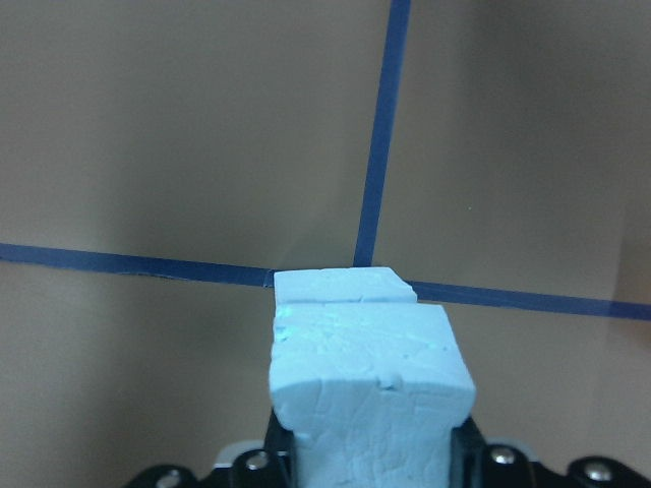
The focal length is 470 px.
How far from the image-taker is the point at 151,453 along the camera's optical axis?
9.93 inches

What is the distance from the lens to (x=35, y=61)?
0.22 meters

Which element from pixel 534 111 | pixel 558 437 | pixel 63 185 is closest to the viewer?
pixel 63 185

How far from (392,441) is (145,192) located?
0.17 meters

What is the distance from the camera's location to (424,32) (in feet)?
0.79

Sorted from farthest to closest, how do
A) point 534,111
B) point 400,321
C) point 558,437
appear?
1. point 558,437
2. point 534,111
3. point 400,321

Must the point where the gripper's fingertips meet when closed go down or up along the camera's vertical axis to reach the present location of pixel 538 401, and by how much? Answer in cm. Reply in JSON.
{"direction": "down", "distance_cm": 3.4}

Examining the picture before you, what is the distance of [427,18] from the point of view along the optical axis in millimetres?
241

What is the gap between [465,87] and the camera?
248 millimetres

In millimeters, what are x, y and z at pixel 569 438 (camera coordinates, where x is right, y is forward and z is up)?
(145, 283, -116)

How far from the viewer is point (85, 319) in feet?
0.78

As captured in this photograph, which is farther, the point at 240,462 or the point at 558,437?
the point at 558,437

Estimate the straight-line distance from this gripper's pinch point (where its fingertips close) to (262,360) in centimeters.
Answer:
10.5

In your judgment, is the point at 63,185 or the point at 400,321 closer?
the point at 400,321

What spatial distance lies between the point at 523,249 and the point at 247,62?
178 mm

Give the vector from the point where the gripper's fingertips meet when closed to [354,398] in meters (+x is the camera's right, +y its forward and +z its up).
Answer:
(-0.005, -0.030, 0.016)

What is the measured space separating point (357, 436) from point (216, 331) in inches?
5.55

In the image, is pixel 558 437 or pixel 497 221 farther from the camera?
pixel 558 437

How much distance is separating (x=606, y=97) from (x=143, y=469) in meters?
0.32

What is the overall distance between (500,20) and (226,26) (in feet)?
0.46

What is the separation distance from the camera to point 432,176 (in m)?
0.25

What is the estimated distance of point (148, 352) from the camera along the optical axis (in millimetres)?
245

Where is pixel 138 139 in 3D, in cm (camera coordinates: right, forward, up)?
(-9.3, 23.1, 5.2)

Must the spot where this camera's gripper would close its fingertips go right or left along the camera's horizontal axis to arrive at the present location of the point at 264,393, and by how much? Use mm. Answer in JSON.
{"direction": "left", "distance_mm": 47}

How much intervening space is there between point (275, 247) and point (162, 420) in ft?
0.36

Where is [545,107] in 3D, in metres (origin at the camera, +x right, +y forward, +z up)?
(0.117, 0.255, 0.075)

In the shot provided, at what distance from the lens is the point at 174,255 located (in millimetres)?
241
